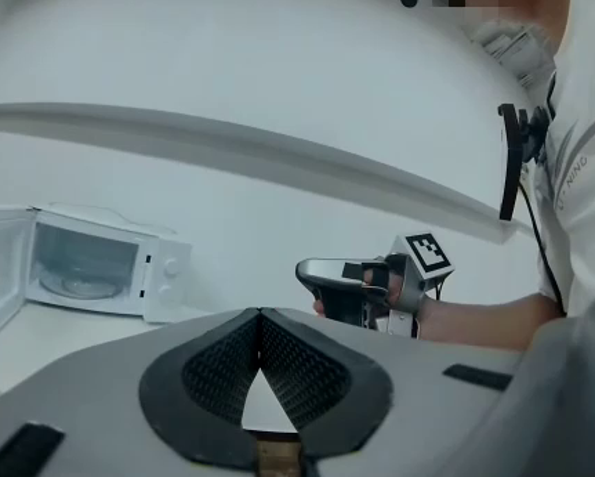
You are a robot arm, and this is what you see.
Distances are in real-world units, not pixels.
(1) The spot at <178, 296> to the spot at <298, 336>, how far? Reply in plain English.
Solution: Just about 57.3 cm.
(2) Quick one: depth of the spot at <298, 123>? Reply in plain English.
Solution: The depth is 73.2 cm.
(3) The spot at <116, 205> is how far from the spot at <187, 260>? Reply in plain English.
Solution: It comes to 56.6 cm.
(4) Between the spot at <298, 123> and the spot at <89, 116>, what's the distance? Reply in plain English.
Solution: Best guess: 108.4 cm.
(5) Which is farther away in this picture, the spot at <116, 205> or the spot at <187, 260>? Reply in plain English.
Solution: The spot at <116, 205> is more distant.
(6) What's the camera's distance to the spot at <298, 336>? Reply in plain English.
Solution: 8.4 cm or so.
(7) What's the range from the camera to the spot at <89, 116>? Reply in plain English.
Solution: The spot at <89, 116> sits about 62.1 cm away.
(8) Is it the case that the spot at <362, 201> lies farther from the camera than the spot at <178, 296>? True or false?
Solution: true
